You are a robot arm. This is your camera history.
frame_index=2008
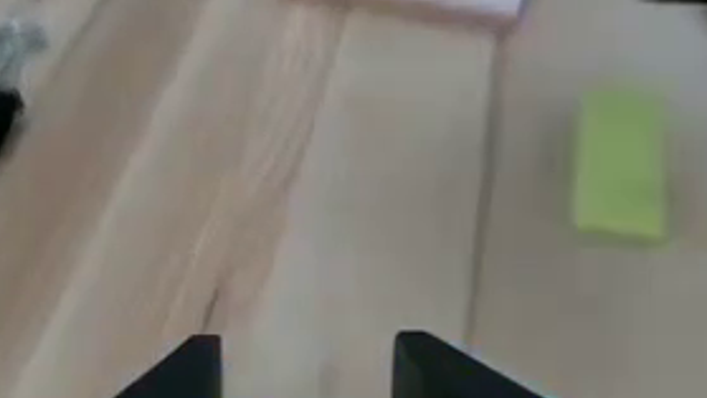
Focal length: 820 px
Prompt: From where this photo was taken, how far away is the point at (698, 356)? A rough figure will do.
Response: 18 centimeters

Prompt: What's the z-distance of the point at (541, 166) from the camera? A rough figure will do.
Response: 21 centimeters

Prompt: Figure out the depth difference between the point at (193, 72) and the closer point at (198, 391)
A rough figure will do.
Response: 15 centimeters

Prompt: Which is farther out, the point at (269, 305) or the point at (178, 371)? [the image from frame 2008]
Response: the point at (269, 305)

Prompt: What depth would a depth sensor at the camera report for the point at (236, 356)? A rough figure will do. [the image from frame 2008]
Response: 17 centimeters

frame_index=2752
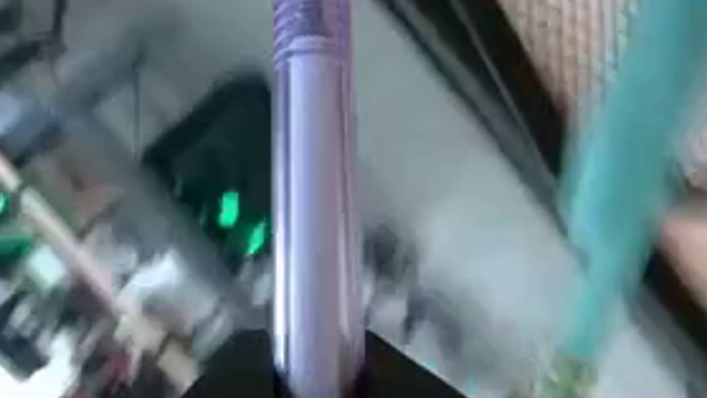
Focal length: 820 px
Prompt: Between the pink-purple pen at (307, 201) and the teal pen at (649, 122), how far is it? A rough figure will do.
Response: 6 centimeters

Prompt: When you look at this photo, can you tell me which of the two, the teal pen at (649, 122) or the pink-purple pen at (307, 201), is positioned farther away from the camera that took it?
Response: the teal pen

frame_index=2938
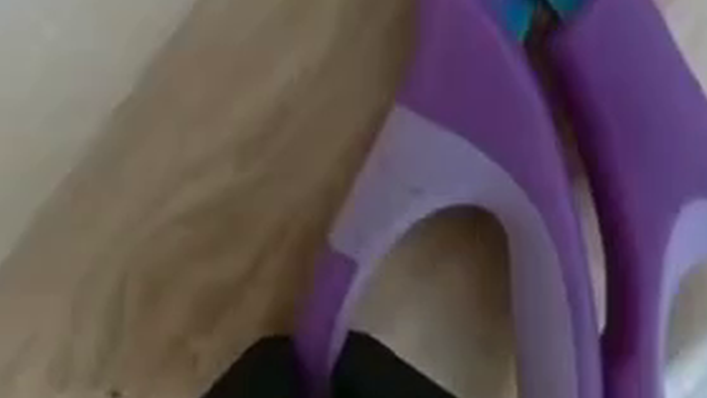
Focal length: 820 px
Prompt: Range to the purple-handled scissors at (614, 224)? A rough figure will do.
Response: 10 centimeters

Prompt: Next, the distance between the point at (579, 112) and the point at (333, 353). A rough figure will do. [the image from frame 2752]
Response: 23 centimeters

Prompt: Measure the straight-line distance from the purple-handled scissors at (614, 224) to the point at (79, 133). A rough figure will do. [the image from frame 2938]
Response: 6 centimeters

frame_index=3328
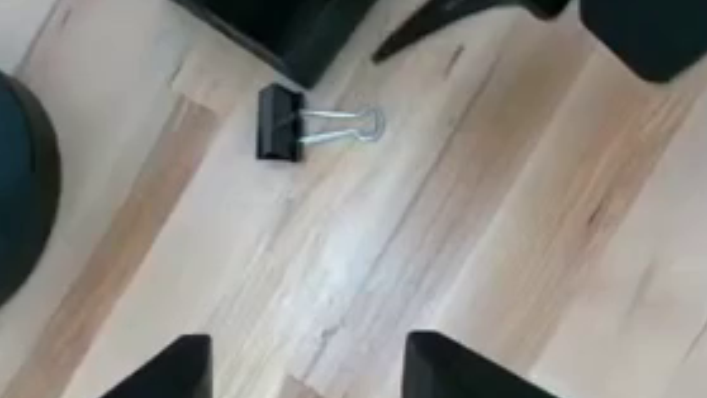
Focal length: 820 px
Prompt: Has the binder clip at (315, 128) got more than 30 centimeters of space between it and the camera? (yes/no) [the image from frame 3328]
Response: yes

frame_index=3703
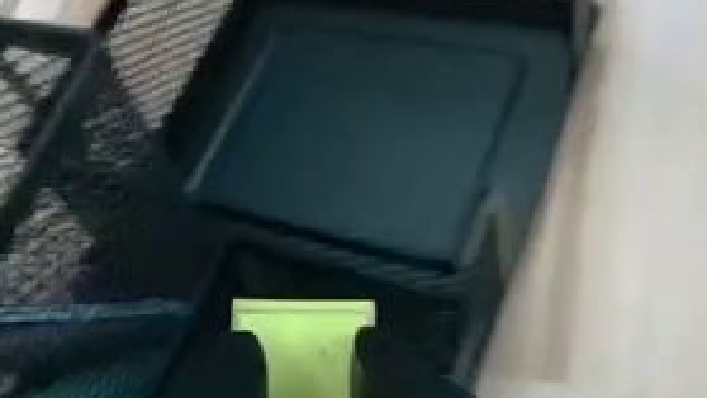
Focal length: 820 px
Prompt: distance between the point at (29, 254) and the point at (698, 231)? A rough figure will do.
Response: 14 centimeters

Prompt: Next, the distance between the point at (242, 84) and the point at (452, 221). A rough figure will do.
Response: 8 centimeters

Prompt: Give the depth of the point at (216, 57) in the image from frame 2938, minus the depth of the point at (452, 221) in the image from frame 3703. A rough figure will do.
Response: -12 centimeters

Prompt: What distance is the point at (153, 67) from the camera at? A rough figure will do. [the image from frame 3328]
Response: 41 centimeters

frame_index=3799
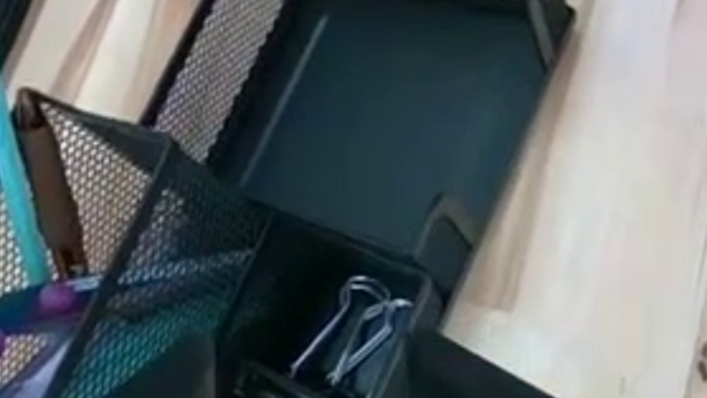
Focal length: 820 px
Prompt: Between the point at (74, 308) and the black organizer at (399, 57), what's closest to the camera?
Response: the point at (74, 308)

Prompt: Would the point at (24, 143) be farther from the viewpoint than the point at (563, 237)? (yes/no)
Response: no

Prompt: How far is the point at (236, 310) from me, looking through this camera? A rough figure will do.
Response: 24 centimeters

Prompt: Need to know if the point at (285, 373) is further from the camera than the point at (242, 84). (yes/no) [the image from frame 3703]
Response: no

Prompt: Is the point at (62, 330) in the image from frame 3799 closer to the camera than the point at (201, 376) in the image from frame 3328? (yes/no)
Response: no

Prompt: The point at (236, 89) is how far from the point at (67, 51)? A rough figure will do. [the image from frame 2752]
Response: 121 centimeters

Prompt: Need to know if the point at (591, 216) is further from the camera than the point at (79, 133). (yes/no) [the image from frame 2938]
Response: yes

